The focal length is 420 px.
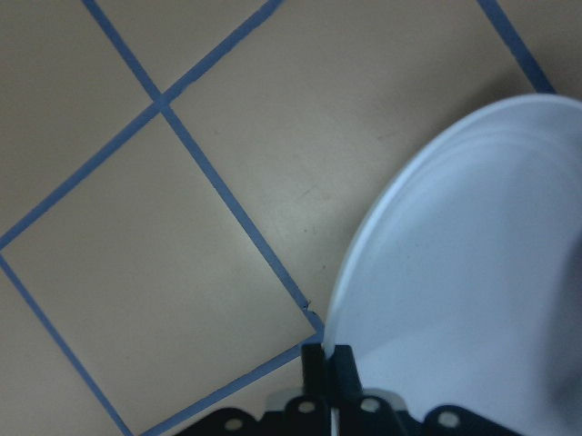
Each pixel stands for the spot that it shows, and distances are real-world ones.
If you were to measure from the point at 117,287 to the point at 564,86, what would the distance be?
394 millimetres

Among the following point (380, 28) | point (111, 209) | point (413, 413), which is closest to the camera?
point (413, 413)

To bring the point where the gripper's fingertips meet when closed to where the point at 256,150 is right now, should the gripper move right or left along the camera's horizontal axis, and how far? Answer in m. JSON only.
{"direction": "left", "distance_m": 0.042}

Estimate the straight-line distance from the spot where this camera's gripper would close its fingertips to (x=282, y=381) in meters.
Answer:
0.233

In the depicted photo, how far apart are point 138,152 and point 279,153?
0.124 m

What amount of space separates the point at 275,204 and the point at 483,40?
0.191m

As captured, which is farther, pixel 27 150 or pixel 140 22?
pixel 27 150

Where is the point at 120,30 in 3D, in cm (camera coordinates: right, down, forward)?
(-14.1, -15.5, 34.4)

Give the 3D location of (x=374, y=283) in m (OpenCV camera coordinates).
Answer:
(0.038, 0.030, 0.197)

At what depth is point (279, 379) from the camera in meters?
0.375

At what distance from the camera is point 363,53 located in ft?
1.010

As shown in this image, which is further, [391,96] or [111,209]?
[111,209]

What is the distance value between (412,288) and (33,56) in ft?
1.212

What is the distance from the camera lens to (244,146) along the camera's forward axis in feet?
1.118

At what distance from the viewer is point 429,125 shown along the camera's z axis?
1.011 ft

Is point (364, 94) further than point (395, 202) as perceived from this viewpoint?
Yes

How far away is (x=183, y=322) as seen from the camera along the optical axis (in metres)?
0.385

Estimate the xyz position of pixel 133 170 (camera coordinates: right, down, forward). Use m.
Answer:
(-0.139, -0.043, 0.366)

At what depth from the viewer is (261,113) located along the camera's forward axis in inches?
13.10

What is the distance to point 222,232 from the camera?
1.179ft

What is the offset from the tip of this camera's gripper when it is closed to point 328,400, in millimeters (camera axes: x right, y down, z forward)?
(-2, -4, -36)

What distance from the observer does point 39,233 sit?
39.9cm

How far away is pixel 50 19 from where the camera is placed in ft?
1.164

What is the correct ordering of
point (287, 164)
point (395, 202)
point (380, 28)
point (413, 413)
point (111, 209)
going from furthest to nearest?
1. point (111, 209)
2. point (287, 164)
3. point (380, 28)
4. point (413, 413)
5. point (395, 202)

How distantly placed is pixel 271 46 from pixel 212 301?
218 mm

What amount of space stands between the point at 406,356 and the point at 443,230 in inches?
2.66

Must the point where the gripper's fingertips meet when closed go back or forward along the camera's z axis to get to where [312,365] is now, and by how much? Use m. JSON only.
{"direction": "back", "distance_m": 0.020}
